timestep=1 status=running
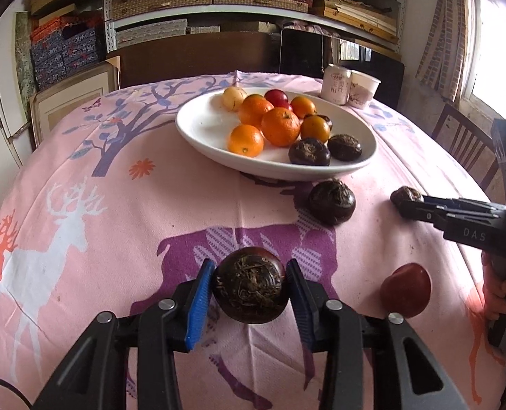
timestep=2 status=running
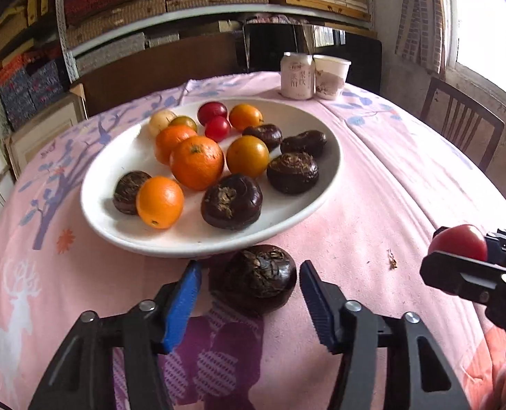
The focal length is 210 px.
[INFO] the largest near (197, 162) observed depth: 156 millimetres
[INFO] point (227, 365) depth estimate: 95 millimetres
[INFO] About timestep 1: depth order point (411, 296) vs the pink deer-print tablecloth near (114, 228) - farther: the pink deer-print tablecloth near (114, 228)
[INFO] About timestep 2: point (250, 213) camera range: 139 millimetres
